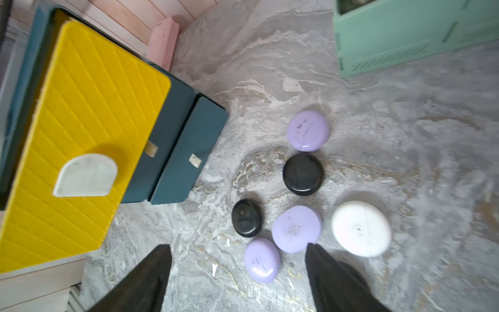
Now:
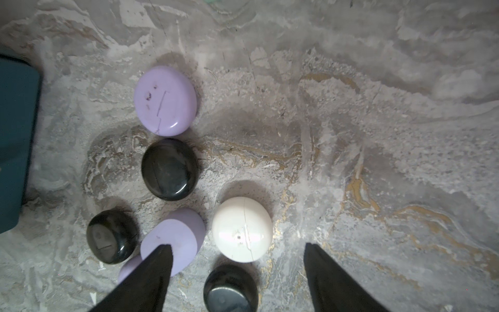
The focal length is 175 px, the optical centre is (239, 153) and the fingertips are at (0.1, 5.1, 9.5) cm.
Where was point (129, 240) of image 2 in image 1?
[260, 221]
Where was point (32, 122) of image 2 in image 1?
[216, 140]
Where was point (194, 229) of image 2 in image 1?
[319, 218]
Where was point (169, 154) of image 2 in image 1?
[306, 161]
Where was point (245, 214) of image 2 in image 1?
[366, 213]
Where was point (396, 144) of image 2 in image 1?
out of view
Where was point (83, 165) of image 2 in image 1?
[236, 168]
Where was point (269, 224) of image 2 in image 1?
[388, 229]
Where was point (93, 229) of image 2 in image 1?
[239, 206]
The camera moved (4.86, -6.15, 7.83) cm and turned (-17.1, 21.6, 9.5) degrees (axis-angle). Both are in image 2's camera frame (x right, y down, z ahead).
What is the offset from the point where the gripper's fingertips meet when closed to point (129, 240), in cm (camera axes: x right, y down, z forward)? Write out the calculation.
Match in image 1: (260, 221)
Lens distortion: small
With the camera's turn undone = (260, 221) rotated by (17.1, -21.6, -9.5) degrees = (200, 167)
Disparity in y = 167 − 240 = -73 px
Pixels from centre = 167 − 153 = 14 px
Depth = (focal length × move down − pixels from centre × move ahead) ÷ disparity = (175 × (-6.15) − 14 × 7.83) ÷ (-73) = (-1076.25 − 109.62) ÷ (-73) = -1185.87 ÷ (-73) = 16.2 cm
Right of the camera ≈ -10.2 cm
Down from the camera ≈ 7.6 cm
Offset = (right, down, depth) − fingertips = (-10.2, 7.6, 16.2) − (0.1, 5.1, 9.5) = (-10.3, 2.5, 6.7) cm
Would closing now pinch that exact spot? no
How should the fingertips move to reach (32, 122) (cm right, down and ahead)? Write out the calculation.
Match in image 1: (216, 140)
Lens distortion: small
With the camera's turn undone = (216, 140) rotated by (17.1, -21.6, -9.5) degrees = (129, 90)
Disparity in x = 129 − 32 = 97 px
Pixels from centre = 129 − 239 = -110 px
Depth = (focal length × move right − pixels from centre × move ahead) ÷ disparity = (175 × 4.86 − (-110) × 7.83) ÷ 97 = (850.5 − (-861.3)) ÷ 97 = 1711.8 ÷ 97 = 17.6 cm
Right of the camera ≈ -21.0 cm
Down from the camera ≈ -3.0 cm
Offset = (right, down, depth) − fingertips = (-21.0, -3.0, 17.6) − (0.1, 5.1, 9.5) = (-21.1, -8.1, 8.1) cm
Would closing now pinch that exact spot? no
